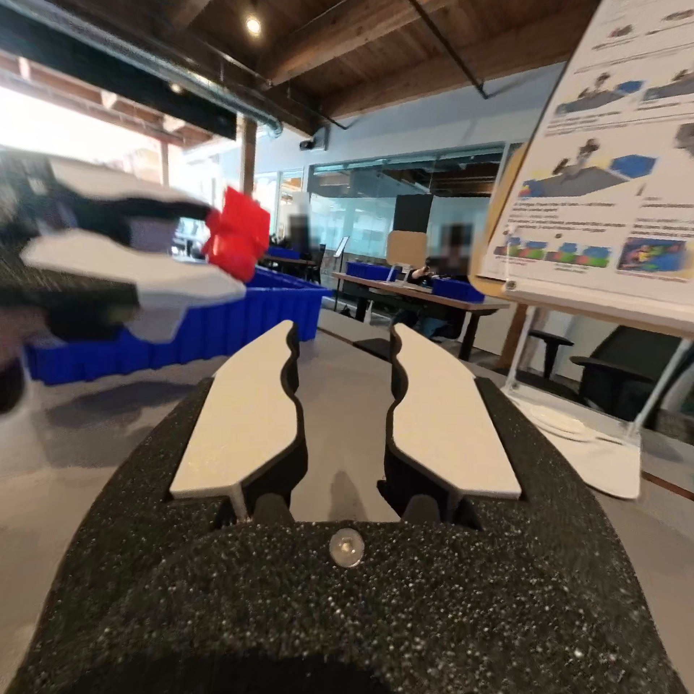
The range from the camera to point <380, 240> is 4.9 m.
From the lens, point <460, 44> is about 3.4 m away.
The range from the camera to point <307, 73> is 4.4 m.
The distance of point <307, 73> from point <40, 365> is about 5.8 m.
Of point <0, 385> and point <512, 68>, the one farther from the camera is point <512, 68>.
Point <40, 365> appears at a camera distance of 0.3 m.
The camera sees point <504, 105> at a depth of 3.3 m.
